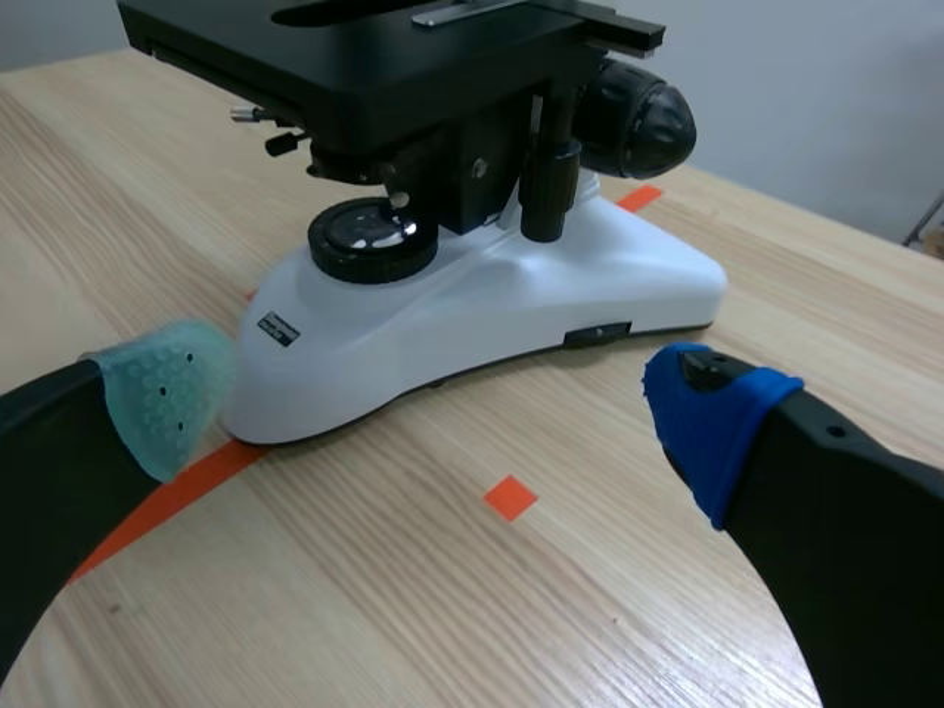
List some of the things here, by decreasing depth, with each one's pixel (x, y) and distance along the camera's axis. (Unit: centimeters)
1. orange tape: [642, 196], 50.4 cm
2. orange tape: [223, 463], 28.8 cm
3. orange tape: [511, 497], 28.1 cm
4. black and white microscope: [488, 129], 28.0 cm

